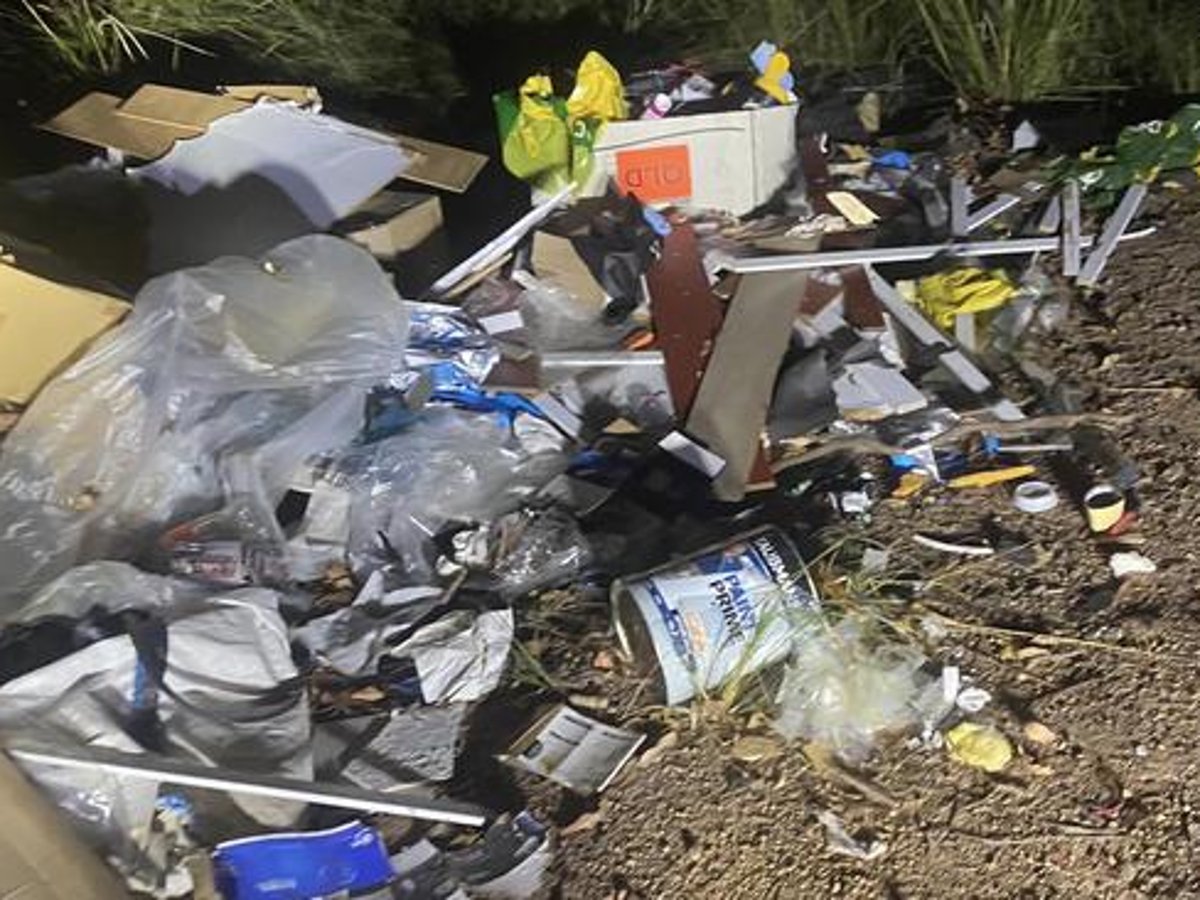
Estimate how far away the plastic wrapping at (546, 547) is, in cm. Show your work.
Edges: (495, 554), (591, 554)
Physical size: about 20.0 cm
Apparent size = 591 - 495 = 96 px
Focal length: about 1460 px
Depth = focal length * physical size / apparent size = 1460 * 20.0 / 96 = 304.2 cm
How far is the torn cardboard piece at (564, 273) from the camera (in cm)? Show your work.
Edges: (531, 246), (607, 297)
Physical size: about 23.7 cm
Apparent size = sqrt((607 - 531)^2 + (297 - 246)^2) = 92 px
Depth = focal length * physical size / apparent size = 1460 * 23.7 / 92 = 376.1 cm
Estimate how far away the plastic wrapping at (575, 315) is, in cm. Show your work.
Edges: (513, 278), (628, 332)
Physical size: about 32.7 cm
Apparent size = sqrt((628 - 513)^2 + (332 - 278)^2) = 127 px
Depth = focal length * physical size / apparent size = 1460 * 32.7 / 127 = 375.9 cm
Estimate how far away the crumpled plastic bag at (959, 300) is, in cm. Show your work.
Edges: (921, 309), (1006, 273)
Physical size: about 24.1 cm
Apparent size = sqrt((1006 - 921)^2 + (309 - 273)^2) = 92 px
Depth = focal length * physical size / apparent size = 1460 * 24.1 / 92 = 382.5 cm
